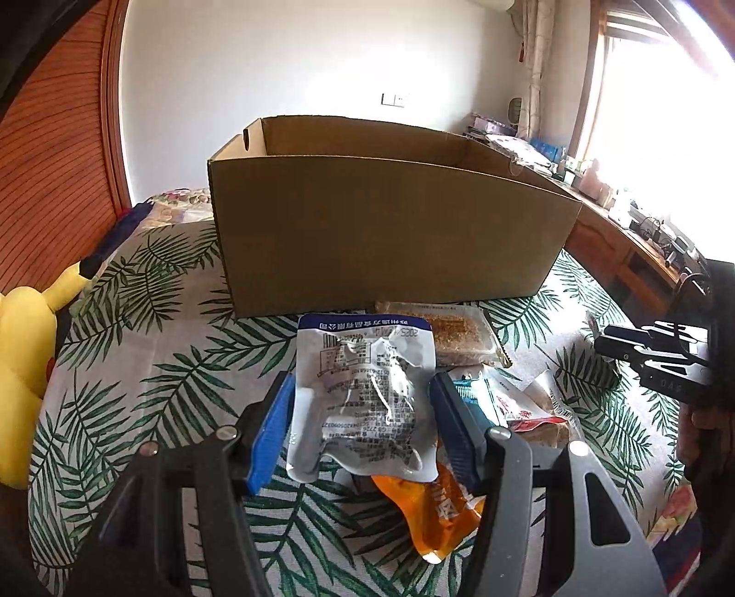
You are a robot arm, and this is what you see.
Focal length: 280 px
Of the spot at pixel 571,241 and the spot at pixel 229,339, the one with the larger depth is the spot at pixel 571,241.
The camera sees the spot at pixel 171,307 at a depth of 19.9 cm.
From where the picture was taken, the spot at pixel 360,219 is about 16.5 cm away.
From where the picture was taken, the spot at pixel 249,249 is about 16.3 cm away.
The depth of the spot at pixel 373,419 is 9.5 cm.
